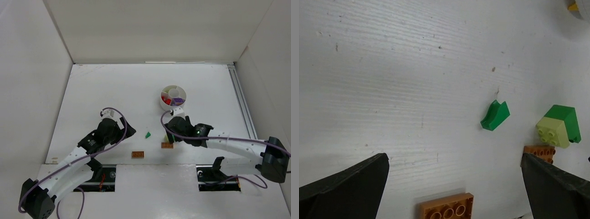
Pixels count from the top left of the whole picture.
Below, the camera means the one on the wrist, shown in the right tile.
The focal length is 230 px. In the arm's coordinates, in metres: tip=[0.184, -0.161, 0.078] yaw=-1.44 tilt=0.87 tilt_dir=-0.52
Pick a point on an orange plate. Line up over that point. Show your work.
Orange plate: pixel (446, 212)
Where the gripper would land: (409, 136)
Offset right in the picture ≈ 0.037 m
Offset up in the picture ≈ -0.091 m
Picture right, in the arm's axes = (cos(yaw), sin(yaw)) = (cos(-1.44), sin(-1.44)) = (0.130, -0.991)
Picture up, in the arm's axes = (-sin(yaw), cos(yaw)) = (0.991, 0.130)
Move = offset right × picture right + offset up × picture up = 0.037 × (0.130, -0.991) + (-0.091) × (0.991, 0.130) = (-0.085, -0.048) m
New position = tip + move = (0.184, -0.161) + (-0.085, -0.048) = (0.099, -0.209) m
Distance to move = √((-0.085)² + (-0.048)²) = 0.098 m
Lined up before moving (within 0.02 m)? 0.098 ≥ 0.02, so no
